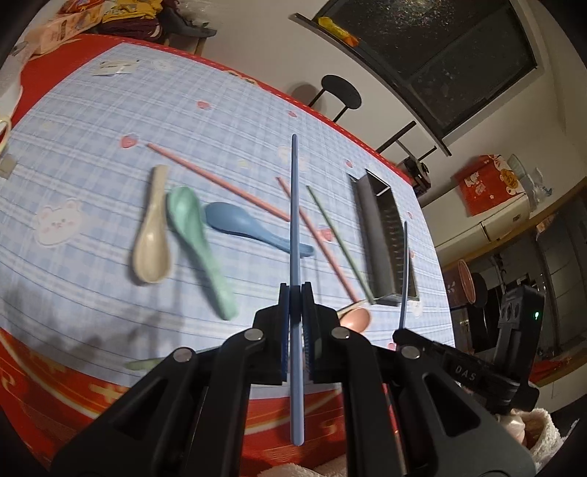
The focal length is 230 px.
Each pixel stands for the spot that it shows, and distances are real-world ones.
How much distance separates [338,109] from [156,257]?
1.392 metres

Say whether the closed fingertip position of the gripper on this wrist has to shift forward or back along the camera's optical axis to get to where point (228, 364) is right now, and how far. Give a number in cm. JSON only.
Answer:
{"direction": "back", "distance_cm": 6.9}

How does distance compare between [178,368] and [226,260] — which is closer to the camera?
[178,368]

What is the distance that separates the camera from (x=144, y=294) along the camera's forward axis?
17.2 cm

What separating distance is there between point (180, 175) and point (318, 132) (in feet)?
1.237

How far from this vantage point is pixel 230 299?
0.209m

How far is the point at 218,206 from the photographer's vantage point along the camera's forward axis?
0.250m

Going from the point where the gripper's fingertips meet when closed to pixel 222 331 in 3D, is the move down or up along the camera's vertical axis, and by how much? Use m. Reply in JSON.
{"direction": "down", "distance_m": 0.060}

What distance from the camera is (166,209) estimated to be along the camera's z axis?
8.59 inches

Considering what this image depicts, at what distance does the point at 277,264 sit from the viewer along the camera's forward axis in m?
0.276

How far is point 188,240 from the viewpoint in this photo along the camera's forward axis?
211 mm

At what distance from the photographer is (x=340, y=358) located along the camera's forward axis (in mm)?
73

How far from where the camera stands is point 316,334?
8.3 centimetres

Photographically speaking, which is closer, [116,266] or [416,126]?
[116,266]

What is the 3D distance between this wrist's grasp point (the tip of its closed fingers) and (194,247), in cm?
12.6

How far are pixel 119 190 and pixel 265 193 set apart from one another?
0.198m

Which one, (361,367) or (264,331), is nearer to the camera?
(361,367)

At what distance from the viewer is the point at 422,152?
4.997 ft

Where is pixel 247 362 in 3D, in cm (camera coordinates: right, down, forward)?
(-1.5, 4.3, 6.7)

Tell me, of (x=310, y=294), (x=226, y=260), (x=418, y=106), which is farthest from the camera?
(x=418, y=106)

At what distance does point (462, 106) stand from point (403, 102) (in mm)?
674

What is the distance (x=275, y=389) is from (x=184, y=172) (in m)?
0.275

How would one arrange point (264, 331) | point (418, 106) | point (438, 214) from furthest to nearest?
1. point (438, 214)
2. point (418, 106)
3. point (264, 331)

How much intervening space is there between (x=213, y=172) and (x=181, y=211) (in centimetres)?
8.8

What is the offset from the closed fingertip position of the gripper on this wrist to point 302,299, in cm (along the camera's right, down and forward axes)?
(0.5, -0.2, -1.9)

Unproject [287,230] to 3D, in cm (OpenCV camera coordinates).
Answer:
(-0.8, -0.7, 31.1)

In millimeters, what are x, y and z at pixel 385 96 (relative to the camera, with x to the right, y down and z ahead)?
(585, -879, 1151)
